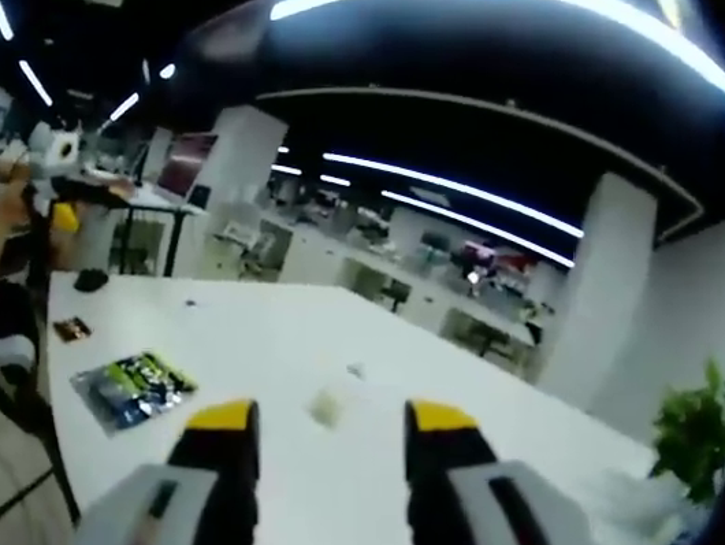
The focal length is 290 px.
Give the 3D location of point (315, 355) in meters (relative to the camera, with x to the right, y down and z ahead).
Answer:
(-0.109, 0.193, 0.652)

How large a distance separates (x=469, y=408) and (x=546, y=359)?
7.236 ft

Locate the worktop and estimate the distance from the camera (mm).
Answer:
(443,379), 747 mm

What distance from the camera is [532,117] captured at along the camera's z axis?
1.794 m

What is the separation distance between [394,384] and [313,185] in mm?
3928

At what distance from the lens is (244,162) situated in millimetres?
3498

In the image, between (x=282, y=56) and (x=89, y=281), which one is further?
(x=282, y=56)

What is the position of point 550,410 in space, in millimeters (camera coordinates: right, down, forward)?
(663, 454, 761)

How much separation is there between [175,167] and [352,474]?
3.541 ft

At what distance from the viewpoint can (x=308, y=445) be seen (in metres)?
0.366

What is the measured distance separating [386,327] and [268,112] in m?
3.707

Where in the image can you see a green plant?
[696,441]

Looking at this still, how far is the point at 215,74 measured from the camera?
261.9 cm

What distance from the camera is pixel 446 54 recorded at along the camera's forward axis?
5.586 feet

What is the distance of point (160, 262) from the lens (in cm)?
198.9

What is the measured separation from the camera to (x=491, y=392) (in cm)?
76.4

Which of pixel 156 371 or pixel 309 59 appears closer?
pixel 156 371

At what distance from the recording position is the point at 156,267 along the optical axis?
1980 millimetres

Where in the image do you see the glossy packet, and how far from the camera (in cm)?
(136, 386), 27.6 cm

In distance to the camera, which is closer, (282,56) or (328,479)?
(328,479)
